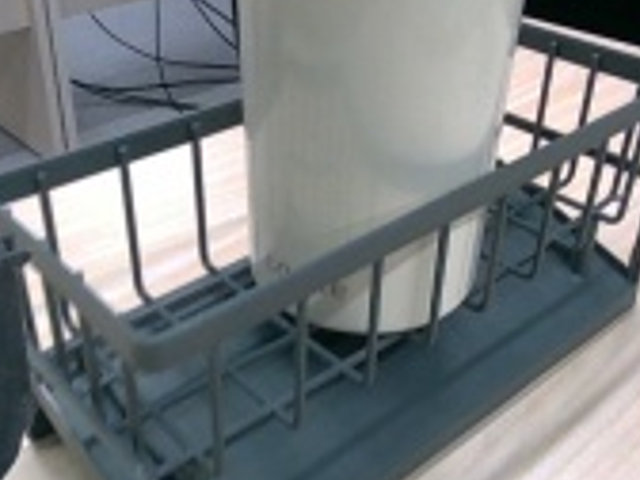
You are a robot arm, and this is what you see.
> Is the point at <47, 459> nearer the camera than the tumbler at <382, 9>, or is it the reverse?
The tumbler at <382, 9>.
> Checking: how far is the basket at <363, 417> from my camera right now?
26.9 cm.
> Could you check which is nearer to the camera, the point at <192, 299> or the point at <74, 142>?
The point at <192, 299>.
> Which is further off, the point at <394, 59> or the point at <135, 20>?
The point at <135, 20>.
